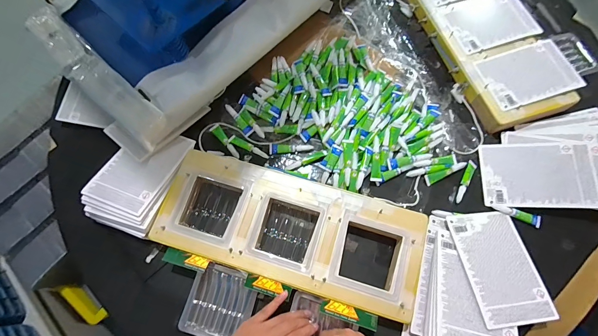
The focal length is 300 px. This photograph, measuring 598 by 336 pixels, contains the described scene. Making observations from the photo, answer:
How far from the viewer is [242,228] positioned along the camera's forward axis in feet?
1.600

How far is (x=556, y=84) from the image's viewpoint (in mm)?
554

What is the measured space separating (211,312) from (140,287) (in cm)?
13.1

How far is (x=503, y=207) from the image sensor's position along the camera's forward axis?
519 millimetres

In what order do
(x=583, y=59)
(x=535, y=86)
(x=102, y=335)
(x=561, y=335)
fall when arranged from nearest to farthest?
1. (x=561, y=335)
2. (x=535, y=86)
3. (x=583, y=59)
4. (x=102, y=335)

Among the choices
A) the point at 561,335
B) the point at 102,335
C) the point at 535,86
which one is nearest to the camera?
the point at 561,335

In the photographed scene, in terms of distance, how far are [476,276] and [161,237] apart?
498 millimetres

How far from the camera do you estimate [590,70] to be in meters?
0.600

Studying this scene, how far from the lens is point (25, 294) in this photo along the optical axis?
2.235 feet

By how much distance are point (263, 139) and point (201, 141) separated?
0.122 metres

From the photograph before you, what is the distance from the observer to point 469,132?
0.575 metres

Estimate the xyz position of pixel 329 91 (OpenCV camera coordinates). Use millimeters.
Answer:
(59, -149, 588)

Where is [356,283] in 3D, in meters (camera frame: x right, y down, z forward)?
(0.088, 0.177, 0.459)

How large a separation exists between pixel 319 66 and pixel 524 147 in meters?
0.405

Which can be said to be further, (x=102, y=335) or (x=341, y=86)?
(x=102, y=335)

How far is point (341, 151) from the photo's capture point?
54.7 cm

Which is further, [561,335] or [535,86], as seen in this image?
[535,86]

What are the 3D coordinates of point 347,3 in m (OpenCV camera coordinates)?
(0.113, -0.383, 0.699)

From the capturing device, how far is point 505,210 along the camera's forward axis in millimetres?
517

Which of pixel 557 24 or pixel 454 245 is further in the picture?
pixel 557 24

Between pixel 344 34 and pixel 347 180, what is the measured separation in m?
0.332

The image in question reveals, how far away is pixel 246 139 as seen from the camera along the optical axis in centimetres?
57.9

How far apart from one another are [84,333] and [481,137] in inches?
39.34
